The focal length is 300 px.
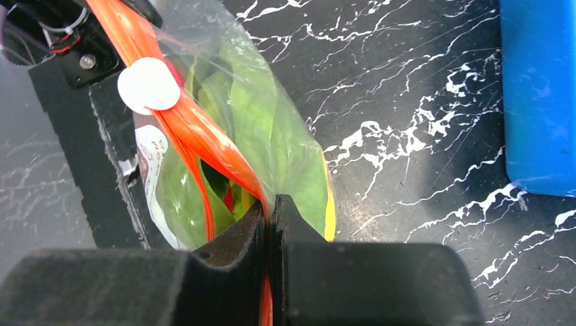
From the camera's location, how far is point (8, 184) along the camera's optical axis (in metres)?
0.35

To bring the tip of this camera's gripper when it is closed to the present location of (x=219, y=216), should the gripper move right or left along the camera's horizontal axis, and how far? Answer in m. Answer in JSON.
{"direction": "left", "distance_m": 0.019}

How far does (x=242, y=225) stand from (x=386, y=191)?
0.851 feet

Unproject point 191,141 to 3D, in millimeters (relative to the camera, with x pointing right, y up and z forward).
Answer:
(-31, 8, 96)

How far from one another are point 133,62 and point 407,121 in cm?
31.1

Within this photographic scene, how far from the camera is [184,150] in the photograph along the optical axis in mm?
100

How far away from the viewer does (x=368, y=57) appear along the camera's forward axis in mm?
351

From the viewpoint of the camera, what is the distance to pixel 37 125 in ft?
1.18

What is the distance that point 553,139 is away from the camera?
0.24 metres

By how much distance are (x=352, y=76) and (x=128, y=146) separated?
0.915 ft

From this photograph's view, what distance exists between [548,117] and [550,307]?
198mm

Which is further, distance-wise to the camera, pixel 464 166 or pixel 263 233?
pixel 464 166

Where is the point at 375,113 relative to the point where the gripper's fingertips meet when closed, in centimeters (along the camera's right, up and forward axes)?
(10.9, 7.8, 19.1)

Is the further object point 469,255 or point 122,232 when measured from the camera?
point 122,232

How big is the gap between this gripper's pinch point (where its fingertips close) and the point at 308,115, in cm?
21.0

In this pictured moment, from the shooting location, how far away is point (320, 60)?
1.161ft

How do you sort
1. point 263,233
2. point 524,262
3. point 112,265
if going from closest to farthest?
point 112,265 → point 263,233 → point 524,262

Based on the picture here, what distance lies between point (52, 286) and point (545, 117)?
1.117 feet

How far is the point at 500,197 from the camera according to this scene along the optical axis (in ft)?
1.05

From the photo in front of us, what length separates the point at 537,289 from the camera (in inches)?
11.91

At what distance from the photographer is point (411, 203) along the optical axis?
32.2 centimetres

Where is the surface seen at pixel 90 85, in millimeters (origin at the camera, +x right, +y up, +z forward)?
(-249, 101, 365)

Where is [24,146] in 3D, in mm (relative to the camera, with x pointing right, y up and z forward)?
(-323, 24, 356)

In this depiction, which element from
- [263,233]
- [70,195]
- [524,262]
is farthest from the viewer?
[70,195]

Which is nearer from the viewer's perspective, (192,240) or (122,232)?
(192,240)

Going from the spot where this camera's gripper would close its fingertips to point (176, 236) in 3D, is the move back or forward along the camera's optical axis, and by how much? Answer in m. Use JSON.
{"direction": "back", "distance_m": 0.025}

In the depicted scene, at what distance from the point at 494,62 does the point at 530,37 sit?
0.06m
